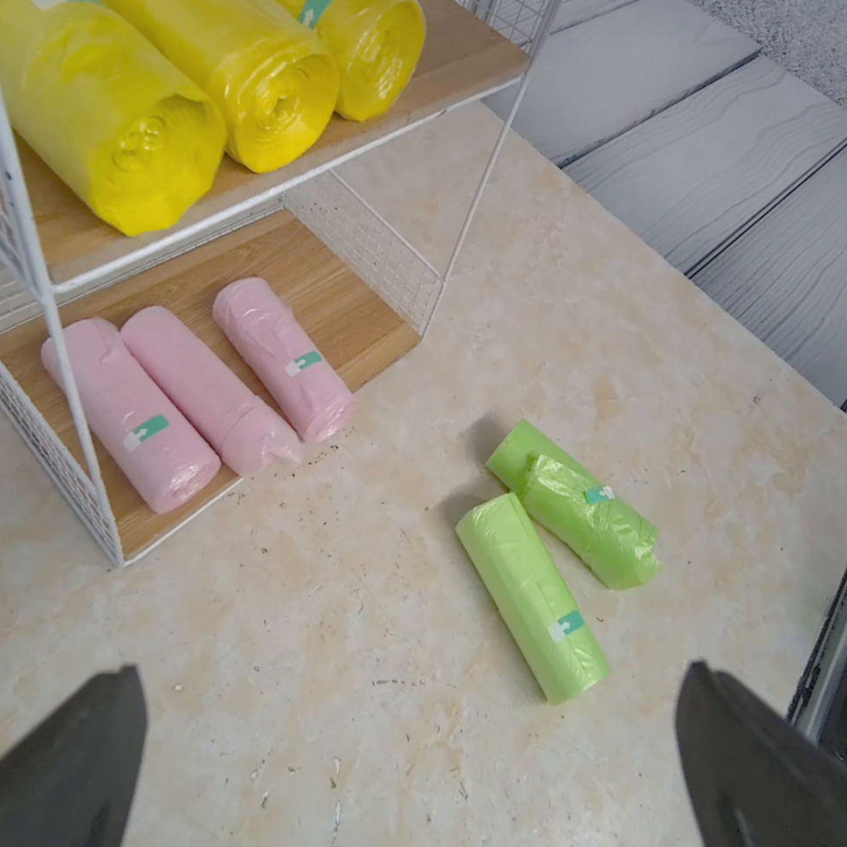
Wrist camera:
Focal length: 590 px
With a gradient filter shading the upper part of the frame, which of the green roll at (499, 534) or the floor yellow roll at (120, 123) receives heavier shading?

the floor yellow roll

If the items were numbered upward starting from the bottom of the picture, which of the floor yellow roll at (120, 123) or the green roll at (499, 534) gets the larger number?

the floor yellow roll

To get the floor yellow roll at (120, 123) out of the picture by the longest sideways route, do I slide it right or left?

right

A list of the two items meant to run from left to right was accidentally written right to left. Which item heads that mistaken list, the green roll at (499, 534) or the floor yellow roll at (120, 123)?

the green roll

